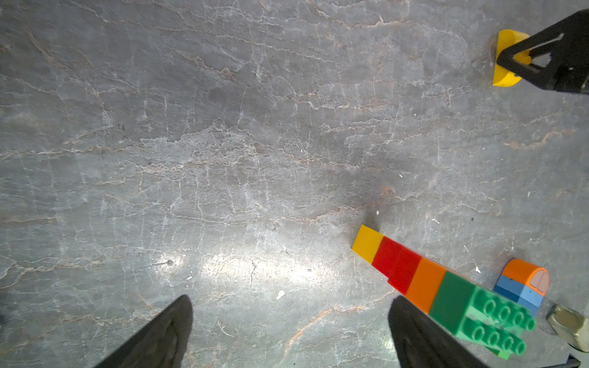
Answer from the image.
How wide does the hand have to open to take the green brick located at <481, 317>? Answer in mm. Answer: 30 mm.
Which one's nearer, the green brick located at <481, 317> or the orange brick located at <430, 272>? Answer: The green brick.
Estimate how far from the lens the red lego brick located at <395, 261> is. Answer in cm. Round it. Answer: 18 cm.
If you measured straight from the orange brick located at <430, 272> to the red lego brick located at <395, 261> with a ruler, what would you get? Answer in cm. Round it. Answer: 4 cm.
